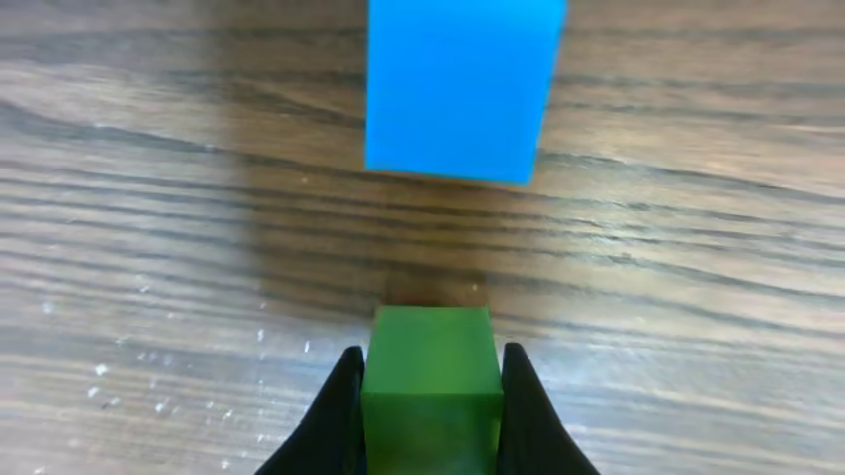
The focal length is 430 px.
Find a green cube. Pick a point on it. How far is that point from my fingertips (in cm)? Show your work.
Where the fingertips would meet: pixel (421, 375), depth ≈ 9.9 cm
Green cube: pixel (432, 378), depth ≈ 8.4 cm
Ahead = object depth - fingertip depth = 8.4 - 9.9 = -1.5 cm
Right of the fingertips ≈ 0.2 cm
Down from the fingertips ≈ -0.4 cm
Straight-line distance = √(ahead² + right² + down²) = √((-1.5)² + 0.2² + (-0.4)²) = 1.6 cm
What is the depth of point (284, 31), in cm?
8.5
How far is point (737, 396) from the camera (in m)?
0.116
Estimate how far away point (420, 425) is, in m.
0.082
